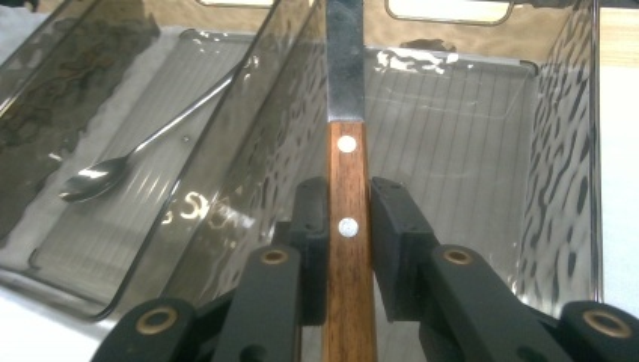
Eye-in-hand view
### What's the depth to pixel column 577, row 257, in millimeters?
124 mm.

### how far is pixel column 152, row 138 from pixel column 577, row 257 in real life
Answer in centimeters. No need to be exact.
Close to 29 cm.

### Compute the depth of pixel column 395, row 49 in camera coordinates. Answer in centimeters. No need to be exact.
About 28 cm.

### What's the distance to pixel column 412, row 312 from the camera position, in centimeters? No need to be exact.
Maybe 8 cm.

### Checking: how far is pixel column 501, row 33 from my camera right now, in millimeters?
Somewhere near 238 mm.

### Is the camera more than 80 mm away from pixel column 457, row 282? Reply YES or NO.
NO

